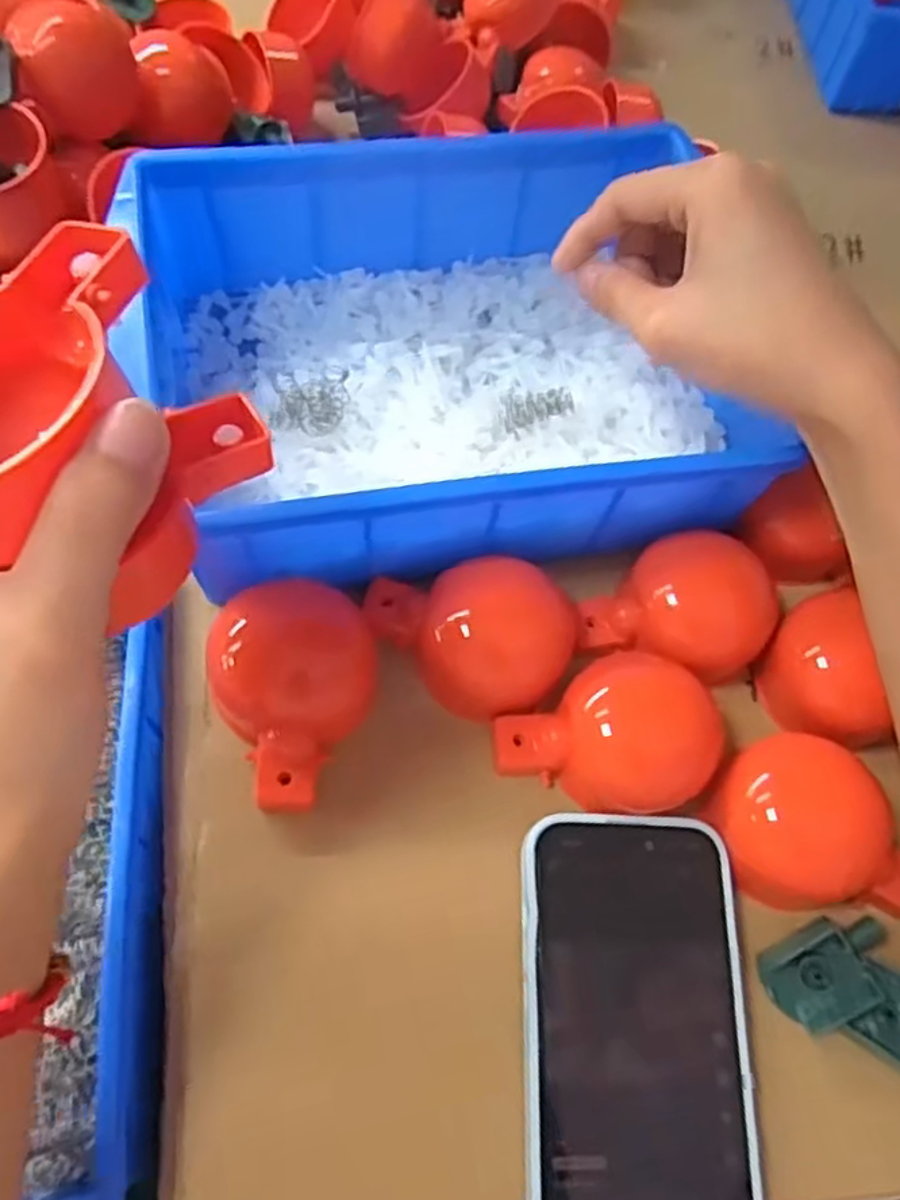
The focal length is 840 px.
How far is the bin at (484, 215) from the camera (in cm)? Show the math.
Edge pixels: (120, 180), (800, 461)
Real size ≈ 30.3 cm
Apparent size = sqrt((800 - 120)^2 + (461 - 180)^2) = 736 px
Distance from the camera = focal length * real size / apparent size = 840 * 30.3 / 736 = 34.6 cm
